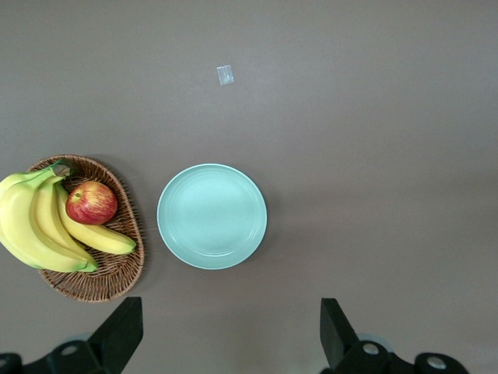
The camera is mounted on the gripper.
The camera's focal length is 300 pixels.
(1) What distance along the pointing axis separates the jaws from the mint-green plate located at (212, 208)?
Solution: About 0.396m.
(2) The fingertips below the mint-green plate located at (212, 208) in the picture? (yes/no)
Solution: Yes.
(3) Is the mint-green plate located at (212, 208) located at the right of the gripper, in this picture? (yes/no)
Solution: No.
